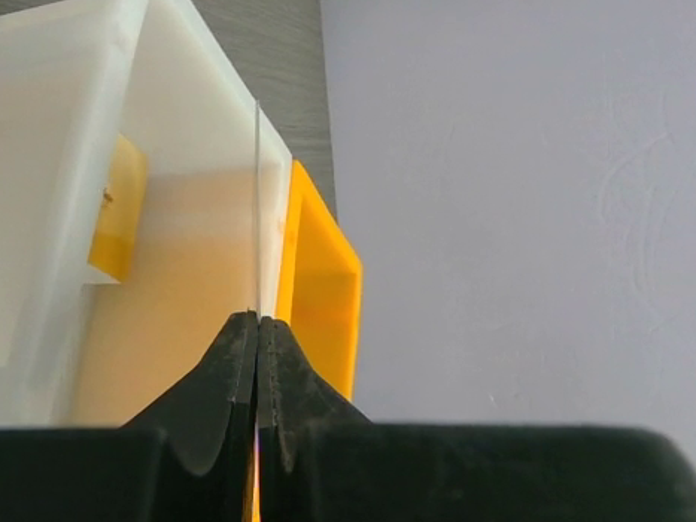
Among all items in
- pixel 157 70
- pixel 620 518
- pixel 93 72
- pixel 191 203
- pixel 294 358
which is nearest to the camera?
pixel 620 518

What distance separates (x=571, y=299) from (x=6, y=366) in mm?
556

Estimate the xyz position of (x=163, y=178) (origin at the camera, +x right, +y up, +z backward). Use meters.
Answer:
(-0.078, 0.035, -0.262)

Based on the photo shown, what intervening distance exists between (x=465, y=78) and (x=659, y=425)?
0.35m

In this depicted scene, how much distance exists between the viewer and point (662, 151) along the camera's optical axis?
0.58m

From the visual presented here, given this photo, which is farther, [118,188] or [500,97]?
[500,97]

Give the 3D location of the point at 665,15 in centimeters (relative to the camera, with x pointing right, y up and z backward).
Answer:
(25.9, 20.3, -56.1)

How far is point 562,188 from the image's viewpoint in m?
0.60

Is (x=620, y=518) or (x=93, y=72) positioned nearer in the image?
(x=620, y=518)

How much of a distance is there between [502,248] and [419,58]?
0.635ft

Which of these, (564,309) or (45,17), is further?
(564,309)

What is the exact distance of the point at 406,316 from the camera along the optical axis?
25.60 inches

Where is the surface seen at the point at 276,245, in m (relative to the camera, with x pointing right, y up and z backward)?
(-0.028, 0.006, -0.250)

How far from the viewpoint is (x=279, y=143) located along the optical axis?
10.28 inches

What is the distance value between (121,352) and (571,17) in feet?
1.65

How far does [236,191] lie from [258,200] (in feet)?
0.03

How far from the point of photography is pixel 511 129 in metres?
0.60

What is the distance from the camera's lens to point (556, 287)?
0.61 metres

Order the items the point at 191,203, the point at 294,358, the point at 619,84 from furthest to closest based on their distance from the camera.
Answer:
the point at 619,84 > the point at 191,203 > the point at 294,358

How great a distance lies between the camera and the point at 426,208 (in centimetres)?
63.0

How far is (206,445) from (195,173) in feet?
0.66

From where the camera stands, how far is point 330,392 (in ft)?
0.32

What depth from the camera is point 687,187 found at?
574mm
